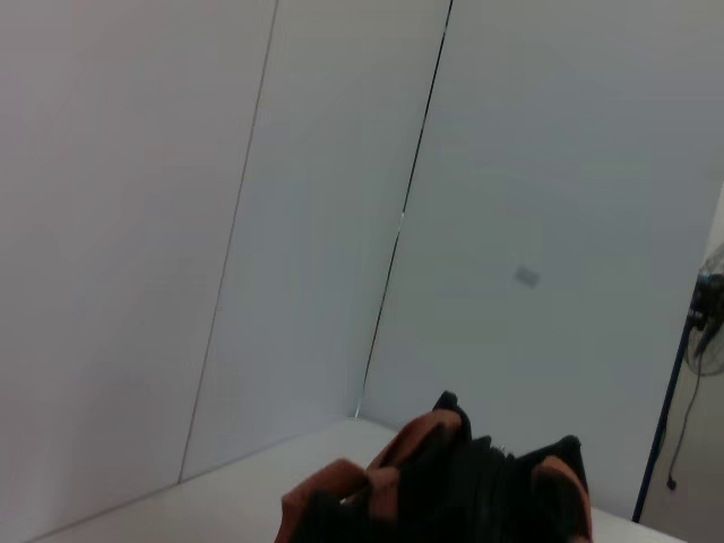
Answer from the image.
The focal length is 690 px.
Query: Which has the larger distance to the camera, pixel (410, 294) or pixel (92, 315)?
Result: Pixel (410, 294).
Query: Estimate the camera's range to pixel (266, 506).
Result: 676 mm.
Query: Is pixel (261, 286) less than 2000 mm out from the lens? Yes or no?
Result: Yes.
Query: I'm checking: pixel (152, 516) further than 320 mm from the camera? Yes or no?
Result: Yes.
Query: Please tell me the depth of pixel (217, 149) as seen from the camera.
Result: 601 mm.
